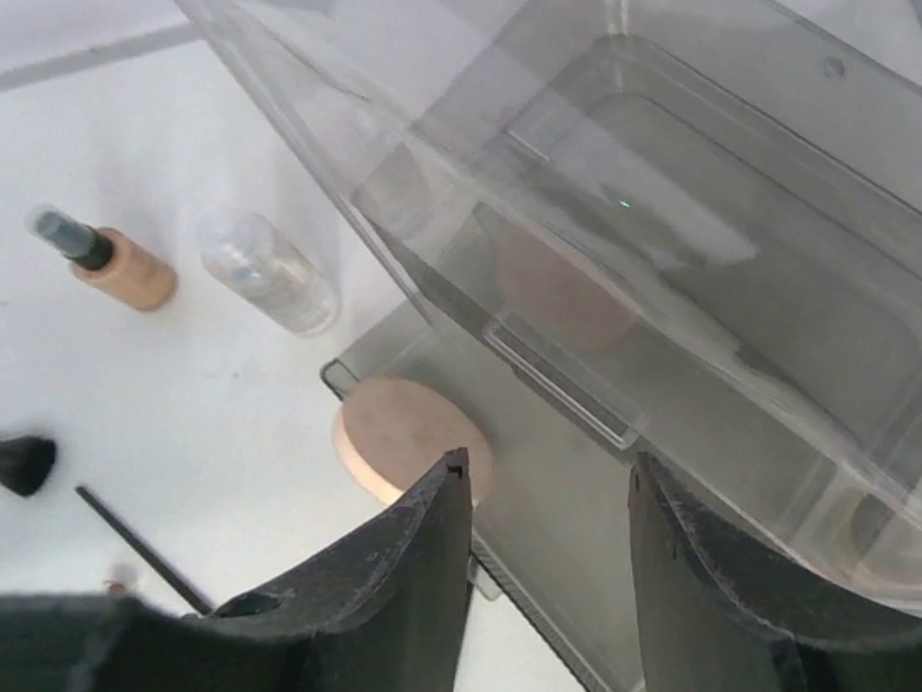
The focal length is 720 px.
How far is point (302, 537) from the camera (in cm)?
42.0
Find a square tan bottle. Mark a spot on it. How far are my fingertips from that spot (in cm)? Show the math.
Where the fingertips would meet: pixel (549, 462), depth: about 14.9 cm
Square tan bottle: pixel (115, 264), depth: about 42.2 cm
Ahead = object depth - fingertip depth = 42.2 - 14.9 = 27.3 cm
Right of the fingertips: about -26.2 cm
Down from the fingertips: about -8.7 cm
Distance = sqrt(ahead^2 + right^2 + down^2) = sqrt(27.3^2 + (-26.2)^2 + (-8.7)^2) = 38.8 cm
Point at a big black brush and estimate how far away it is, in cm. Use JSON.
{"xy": [17, 459], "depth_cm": 43.2}
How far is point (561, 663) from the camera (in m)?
0.389
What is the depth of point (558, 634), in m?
0.393
